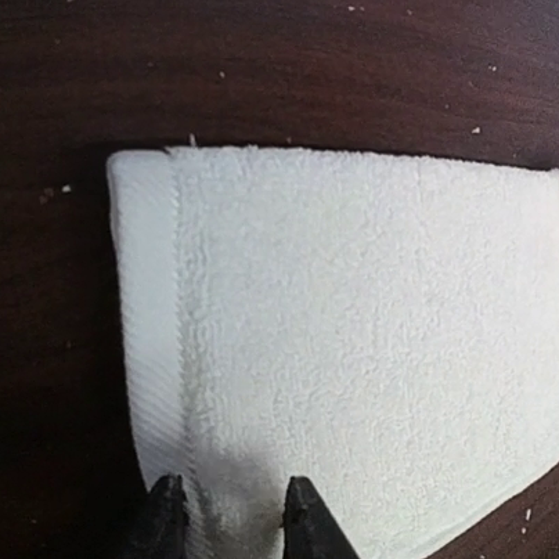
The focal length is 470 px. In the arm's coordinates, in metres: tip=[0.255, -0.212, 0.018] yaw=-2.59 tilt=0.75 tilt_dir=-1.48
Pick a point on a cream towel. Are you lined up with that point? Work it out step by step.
Cream towel: at (403, 332)
Going straight down, the gripper lands at: (219, 488)
Offset right in the picture ≈ 0.056 m
Offset up in the picture ≈ 0.038 m
Picture right, in the arm's axes = (cos(yaw), sin(yaw)) = (cos(-2.59), sin(-2.59)) = (-0.852, -0.524)
Picture up, in the arm's axes = (-sin(yaw), cos(yaw)) = (0.524, -0.852)
Move = offset right · picture right + offset up · picture up = 0.056 · (-0.852, -0.524) + 0.038 · (0.524, -0.852) = (-0.028, -0.062) m
Target = tip + move = (0.255, -0.212) + (-0.028, -0.062) = (0.227, -0.274) m
Length of the move = √((-0.028)² + (-0.062)²) = 0.068 m
Lined up (within 0.02 m)? 0.068 ≥ 0.02, so no
